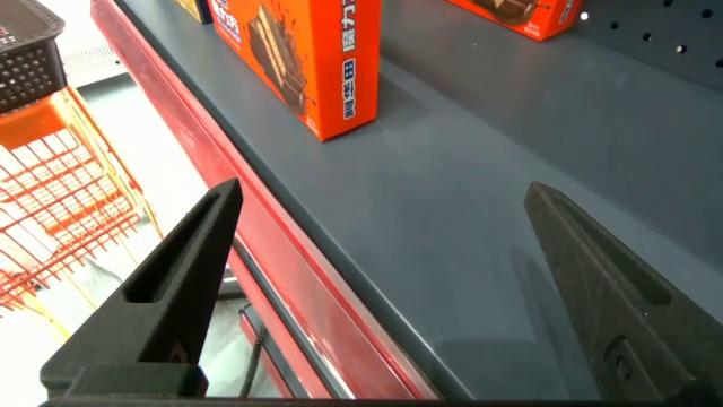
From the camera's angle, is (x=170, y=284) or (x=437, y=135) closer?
(x=170, y=284)

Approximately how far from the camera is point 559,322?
0.118 metres

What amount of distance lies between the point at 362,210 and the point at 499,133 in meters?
0.082

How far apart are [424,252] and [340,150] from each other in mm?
62

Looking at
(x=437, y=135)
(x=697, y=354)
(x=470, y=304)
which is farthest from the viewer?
(x=437, y=135)

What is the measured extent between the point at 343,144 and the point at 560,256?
0.331 feet

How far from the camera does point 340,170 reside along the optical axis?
0.519ft

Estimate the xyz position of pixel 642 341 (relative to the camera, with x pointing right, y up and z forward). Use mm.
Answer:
(55, -27, 71)

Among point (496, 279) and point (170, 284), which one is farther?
point (496, 279)

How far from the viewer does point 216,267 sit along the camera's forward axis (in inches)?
3.85

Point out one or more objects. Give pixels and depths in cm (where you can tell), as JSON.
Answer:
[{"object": "grey shelf board", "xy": [451, 204], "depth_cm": 14.8}, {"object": "orange box", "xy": [304, 57]}]

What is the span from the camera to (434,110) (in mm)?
187

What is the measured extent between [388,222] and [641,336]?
85 millimetres

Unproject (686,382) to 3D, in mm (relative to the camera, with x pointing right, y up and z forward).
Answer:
(55, -31, 62)

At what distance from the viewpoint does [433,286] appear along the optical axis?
0.409 ft

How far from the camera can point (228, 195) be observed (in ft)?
0.358

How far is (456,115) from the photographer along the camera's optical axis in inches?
7.29

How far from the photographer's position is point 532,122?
7.25 inches
